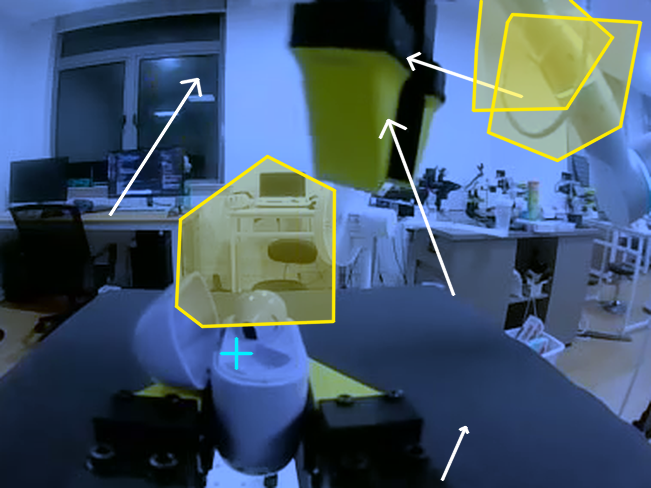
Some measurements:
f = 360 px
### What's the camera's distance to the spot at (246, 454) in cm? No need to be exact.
9

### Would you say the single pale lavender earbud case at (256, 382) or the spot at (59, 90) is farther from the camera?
spot at (59, 90)

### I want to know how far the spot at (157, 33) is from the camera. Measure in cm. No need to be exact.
248

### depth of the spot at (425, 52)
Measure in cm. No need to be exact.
11

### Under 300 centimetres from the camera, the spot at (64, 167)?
yes

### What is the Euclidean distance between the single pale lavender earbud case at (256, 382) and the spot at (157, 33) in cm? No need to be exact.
333

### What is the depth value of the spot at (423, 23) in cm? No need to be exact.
11

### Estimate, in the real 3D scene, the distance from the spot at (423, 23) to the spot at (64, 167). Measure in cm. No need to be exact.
291

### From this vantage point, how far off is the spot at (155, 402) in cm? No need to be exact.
8

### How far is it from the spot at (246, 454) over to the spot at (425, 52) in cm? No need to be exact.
14

